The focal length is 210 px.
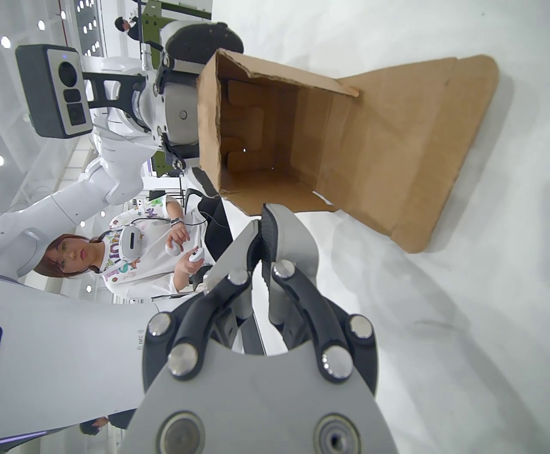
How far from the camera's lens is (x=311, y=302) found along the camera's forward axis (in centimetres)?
7.1

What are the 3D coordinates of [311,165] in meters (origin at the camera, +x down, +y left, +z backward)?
(-0.039, -0.031, -0.161)

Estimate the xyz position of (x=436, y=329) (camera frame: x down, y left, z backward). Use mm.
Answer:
(53, -76, -88)

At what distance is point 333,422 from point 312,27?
0.219 metres

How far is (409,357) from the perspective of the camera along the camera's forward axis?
101mm

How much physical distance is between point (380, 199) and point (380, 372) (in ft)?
0.350

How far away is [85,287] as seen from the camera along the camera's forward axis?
4.019 m

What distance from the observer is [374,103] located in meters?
0.108

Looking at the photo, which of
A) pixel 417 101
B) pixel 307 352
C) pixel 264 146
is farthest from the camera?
pixel 264 146

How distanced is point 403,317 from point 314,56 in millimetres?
185

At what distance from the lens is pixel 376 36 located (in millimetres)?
103

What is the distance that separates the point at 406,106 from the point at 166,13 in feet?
3.418

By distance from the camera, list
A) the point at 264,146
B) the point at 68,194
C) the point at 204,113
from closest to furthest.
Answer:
the point at 204,113 < the point at 264,146 < the point at 68,194

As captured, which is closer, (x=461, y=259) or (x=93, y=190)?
(x=461, y=259)

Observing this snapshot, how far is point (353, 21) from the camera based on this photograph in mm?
114

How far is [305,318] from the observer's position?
0.068m

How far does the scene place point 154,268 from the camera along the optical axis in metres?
0.870

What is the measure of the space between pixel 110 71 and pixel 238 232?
1.016ft

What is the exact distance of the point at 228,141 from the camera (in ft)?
0.574

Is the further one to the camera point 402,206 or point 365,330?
point 402,206

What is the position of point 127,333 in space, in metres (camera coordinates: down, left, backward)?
(0.236, 0.287, -0.386)
